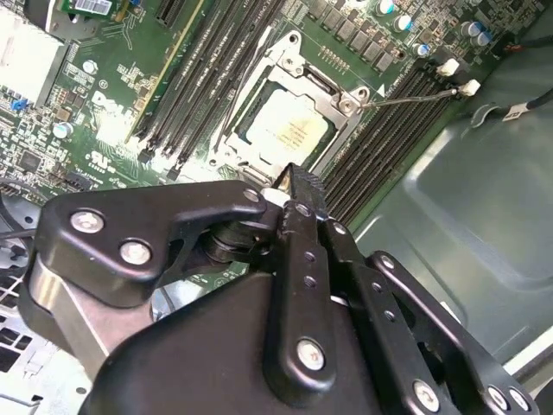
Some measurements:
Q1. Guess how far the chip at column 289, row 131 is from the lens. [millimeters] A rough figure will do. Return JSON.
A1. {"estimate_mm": 226}

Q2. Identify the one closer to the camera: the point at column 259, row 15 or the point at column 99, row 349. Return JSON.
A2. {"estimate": "point at column 99, row 349"}

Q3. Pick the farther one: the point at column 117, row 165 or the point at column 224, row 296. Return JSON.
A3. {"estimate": "point at column 117, row 165"}

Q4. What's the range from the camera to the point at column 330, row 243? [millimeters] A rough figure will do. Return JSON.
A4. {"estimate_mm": 122}

